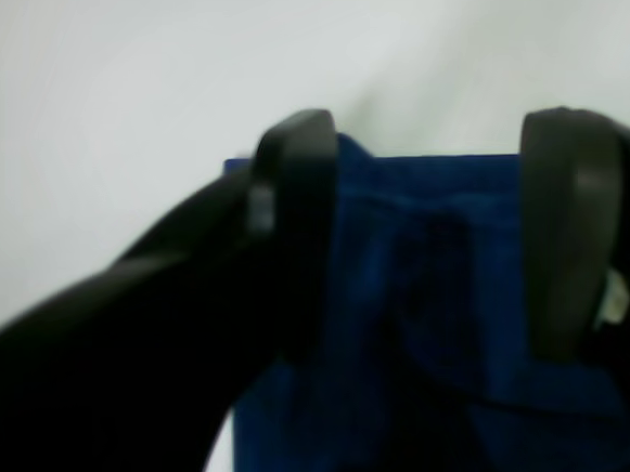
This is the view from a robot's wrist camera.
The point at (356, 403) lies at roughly 6.3 inches from the camera.
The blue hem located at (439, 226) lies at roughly 6.2 inches from the camera.
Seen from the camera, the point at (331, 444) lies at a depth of 6.3 inches.
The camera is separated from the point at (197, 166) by 6.6 inches.
